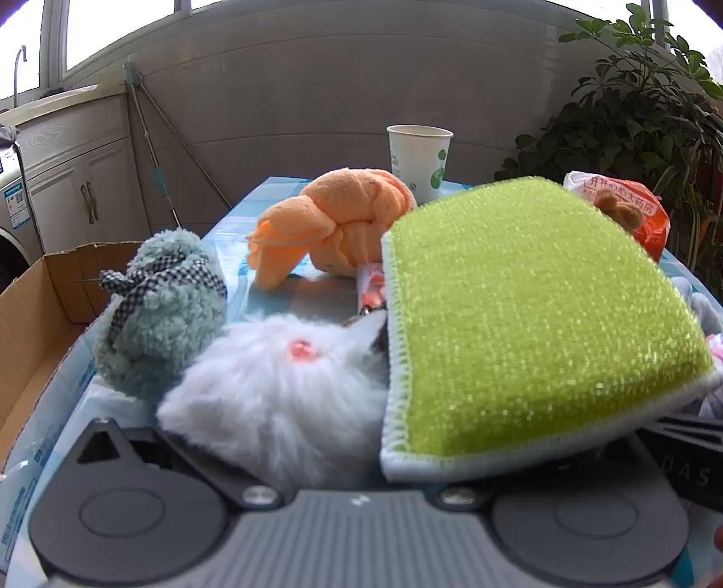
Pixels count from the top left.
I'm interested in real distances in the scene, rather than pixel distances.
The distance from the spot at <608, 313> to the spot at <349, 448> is 7.3 centimeters.
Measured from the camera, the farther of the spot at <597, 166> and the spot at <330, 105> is the spot at <330, 105>.
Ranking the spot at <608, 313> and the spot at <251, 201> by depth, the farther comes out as the spot at <251, 201>.
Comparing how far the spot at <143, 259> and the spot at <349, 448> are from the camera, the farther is the spot at <143, 259>.
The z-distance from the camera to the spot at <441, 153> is 30.9 centimeters.
